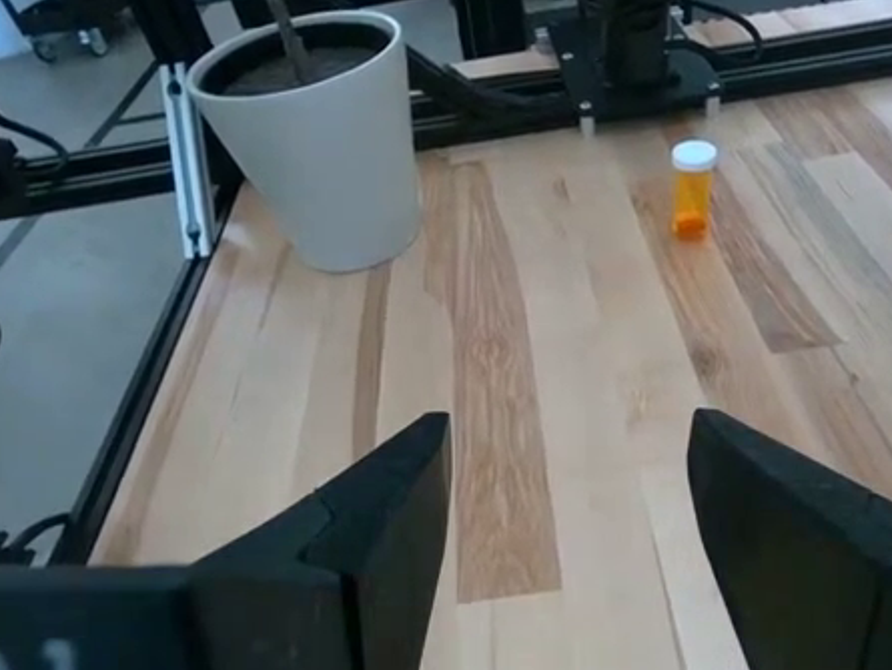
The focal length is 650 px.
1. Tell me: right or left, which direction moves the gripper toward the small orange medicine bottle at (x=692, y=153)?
Right
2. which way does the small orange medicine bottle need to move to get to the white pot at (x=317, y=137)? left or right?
Left
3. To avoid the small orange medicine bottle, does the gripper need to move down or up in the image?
Down
